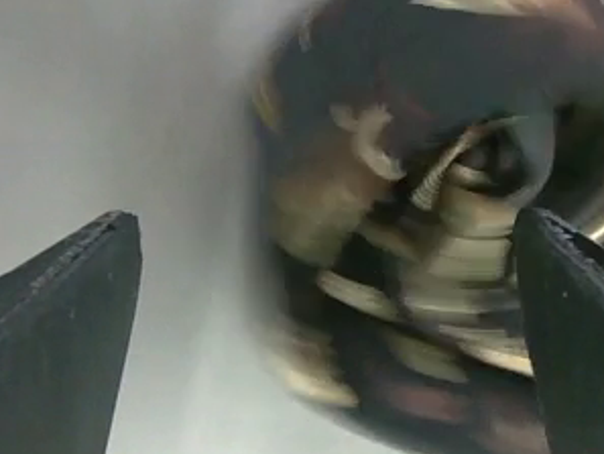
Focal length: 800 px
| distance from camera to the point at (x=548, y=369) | 13.0 centimeters. |
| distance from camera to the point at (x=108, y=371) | 13.5 centimeters. |
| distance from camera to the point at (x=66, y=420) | 11.5 centimeters. |
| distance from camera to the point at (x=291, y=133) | 17.2 centimeters. |
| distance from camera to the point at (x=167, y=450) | 19.5 centimeters. |
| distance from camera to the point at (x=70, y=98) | 16.6 centimeters. |
